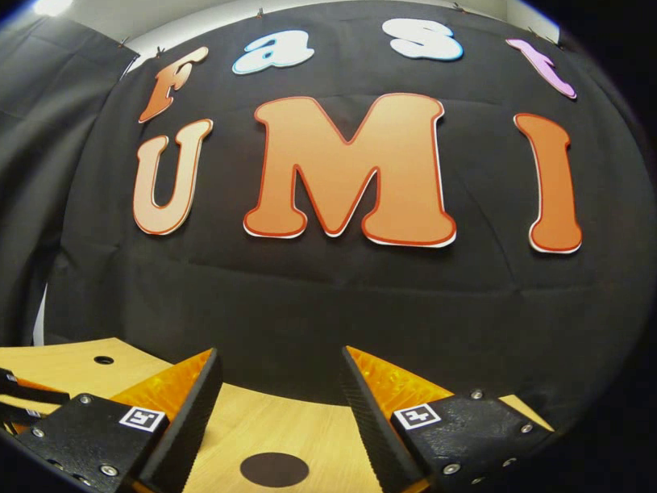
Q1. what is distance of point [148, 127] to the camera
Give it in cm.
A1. approximately 56 cm

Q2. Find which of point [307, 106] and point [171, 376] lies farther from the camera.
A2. point [307, 106]

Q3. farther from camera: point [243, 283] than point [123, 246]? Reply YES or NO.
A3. NO

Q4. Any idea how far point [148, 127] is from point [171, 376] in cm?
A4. approximately 82 cm

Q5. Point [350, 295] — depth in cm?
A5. approximately 41 cm

